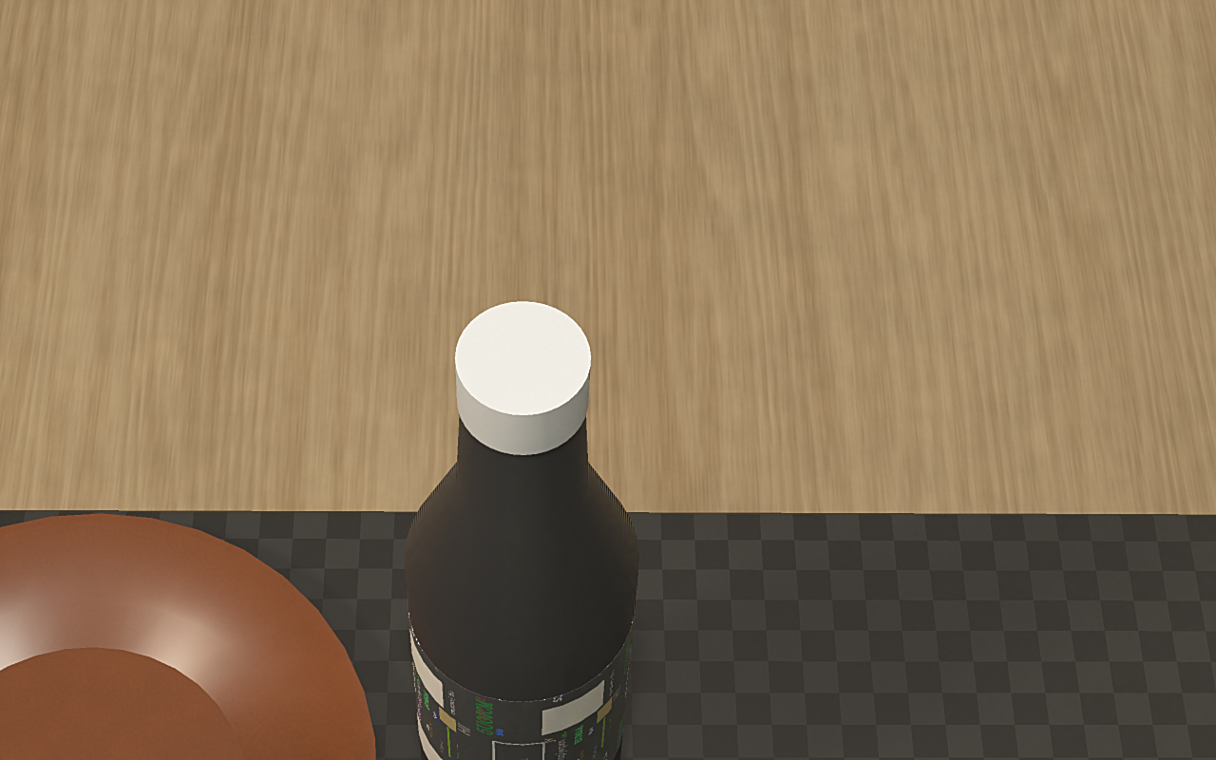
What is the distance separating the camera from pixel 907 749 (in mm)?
711

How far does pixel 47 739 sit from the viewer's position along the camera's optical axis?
69.8 centimetres

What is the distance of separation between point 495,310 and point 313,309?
136.1cm

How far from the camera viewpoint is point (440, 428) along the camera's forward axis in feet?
5.911

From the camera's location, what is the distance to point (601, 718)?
2.040ft

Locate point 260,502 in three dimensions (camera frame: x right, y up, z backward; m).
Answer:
(-0.266, -0.094, -1.761)

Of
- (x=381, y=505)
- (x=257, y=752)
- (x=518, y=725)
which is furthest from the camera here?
(x=381, y=505)

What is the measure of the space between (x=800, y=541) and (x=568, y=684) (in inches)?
7.04

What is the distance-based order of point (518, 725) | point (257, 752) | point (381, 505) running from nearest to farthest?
1. point (518, 725)
2. point (257, 752)
3. point (381, 505)

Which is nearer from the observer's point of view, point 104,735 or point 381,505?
point 104,735

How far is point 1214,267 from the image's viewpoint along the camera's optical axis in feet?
6.271

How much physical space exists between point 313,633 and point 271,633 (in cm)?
1.4

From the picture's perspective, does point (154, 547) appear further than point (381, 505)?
No

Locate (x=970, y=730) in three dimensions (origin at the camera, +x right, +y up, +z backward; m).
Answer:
(0.113, -0.109, -0.715)

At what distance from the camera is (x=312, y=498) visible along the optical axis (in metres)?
1.764

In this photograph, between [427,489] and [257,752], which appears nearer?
[257,752]

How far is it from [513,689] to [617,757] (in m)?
0.095

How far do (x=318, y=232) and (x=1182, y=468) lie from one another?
2.371ft

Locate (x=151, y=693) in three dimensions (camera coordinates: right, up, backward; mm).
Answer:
(-141, -96, -708)

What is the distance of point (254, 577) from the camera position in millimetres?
715

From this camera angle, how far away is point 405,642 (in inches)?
28.51

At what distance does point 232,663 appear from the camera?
709 millimetres

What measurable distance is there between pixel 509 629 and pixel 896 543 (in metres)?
0.221
